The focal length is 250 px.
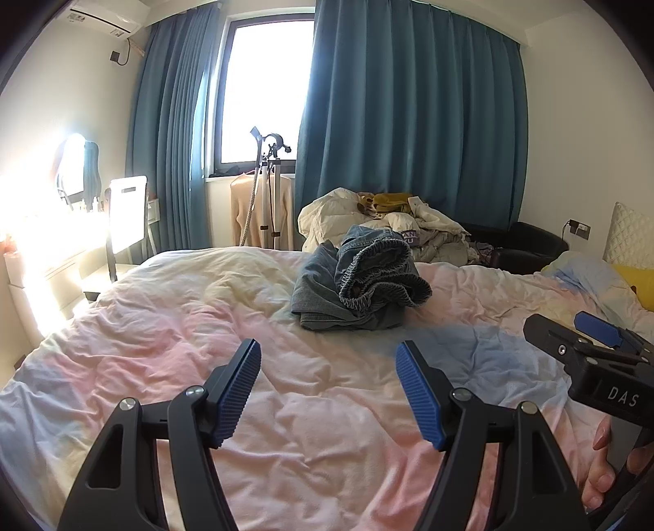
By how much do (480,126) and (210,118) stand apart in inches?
75.34

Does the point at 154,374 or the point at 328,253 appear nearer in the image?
the point at 154,374

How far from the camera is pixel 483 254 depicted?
1.36 m

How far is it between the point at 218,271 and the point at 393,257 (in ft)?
1.23

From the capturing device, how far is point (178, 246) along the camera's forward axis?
1577 millimetres

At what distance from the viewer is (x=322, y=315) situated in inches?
16.01

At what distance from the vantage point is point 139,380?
0.813 feet

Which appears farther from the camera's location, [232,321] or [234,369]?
[232,321]

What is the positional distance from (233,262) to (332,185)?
1.11 m

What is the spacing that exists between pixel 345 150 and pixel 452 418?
5.230 feet

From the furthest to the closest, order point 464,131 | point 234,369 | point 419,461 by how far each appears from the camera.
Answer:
point 464,131, point 419,461, point 234,369

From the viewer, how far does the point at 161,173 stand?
139.0cm

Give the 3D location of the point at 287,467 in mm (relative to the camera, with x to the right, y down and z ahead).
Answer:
(-38, 185, 193)

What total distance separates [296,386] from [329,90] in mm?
1627

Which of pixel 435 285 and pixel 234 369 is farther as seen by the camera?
pixel 435 285

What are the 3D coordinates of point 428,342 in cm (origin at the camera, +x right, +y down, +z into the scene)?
(17.9, 11.0, 40.4)

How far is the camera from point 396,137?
1.37 metres

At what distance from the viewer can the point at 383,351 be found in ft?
1.24

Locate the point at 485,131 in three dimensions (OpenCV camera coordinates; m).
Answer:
(1.145, -1.067, 1.300)

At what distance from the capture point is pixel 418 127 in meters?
1.33

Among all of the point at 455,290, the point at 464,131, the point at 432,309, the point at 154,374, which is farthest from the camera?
the point at 464,131

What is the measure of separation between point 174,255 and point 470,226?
179.8cm

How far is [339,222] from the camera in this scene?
1.18 meters
